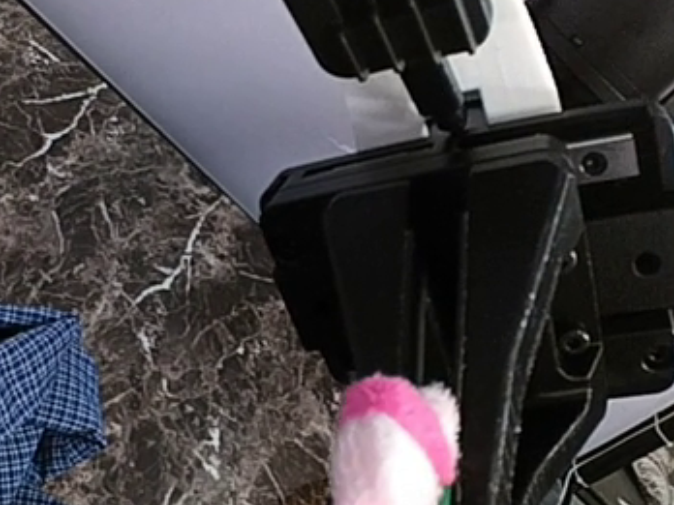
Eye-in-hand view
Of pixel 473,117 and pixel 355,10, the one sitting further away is pixel 473,117.
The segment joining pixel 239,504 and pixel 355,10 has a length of 42.2 centimetres.
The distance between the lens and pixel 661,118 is 13.8 centimetres.
